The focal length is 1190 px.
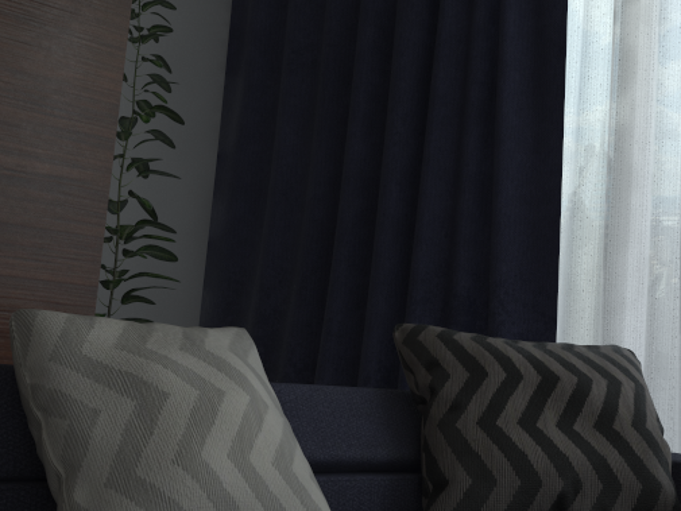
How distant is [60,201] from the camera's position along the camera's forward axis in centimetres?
296

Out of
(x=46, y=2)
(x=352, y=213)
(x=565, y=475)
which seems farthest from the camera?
(x=352, y=213)

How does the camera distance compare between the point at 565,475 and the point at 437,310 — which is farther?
the point at 437,310

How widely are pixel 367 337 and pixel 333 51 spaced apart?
41.5 inches

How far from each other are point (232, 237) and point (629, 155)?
5.45ft

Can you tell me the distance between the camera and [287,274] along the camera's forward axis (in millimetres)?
4307

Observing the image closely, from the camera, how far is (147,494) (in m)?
1.64

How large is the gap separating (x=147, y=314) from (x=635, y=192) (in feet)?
6.23

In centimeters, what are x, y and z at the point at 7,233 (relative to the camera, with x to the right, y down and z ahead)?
(-79, -5, 286)

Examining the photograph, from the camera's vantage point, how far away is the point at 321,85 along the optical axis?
424cm

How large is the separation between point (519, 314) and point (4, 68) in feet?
5.39

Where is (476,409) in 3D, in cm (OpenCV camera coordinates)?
(27, 30, 239)

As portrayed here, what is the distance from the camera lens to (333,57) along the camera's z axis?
4.24 m

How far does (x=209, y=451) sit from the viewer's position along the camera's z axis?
172 cm

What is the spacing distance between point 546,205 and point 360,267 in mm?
779

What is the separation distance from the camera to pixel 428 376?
96.5 inches

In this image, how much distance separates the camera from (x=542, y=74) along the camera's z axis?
11.9ft

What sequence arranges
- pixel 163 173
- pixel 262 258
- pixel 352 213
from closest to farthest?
pixel 163 173 → pixel 352 213 → pixel 262 258

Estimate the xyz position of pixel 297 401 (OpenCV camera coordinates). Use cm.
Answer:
(-8, 27, 228)

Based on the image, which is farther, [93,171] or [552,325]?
[552,325]

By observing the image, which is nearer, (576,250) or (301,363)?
(576,250)

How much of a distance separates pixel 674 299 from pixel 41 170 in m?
1.74

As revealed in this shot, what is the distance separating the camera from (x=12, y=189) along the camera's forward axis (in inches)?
113
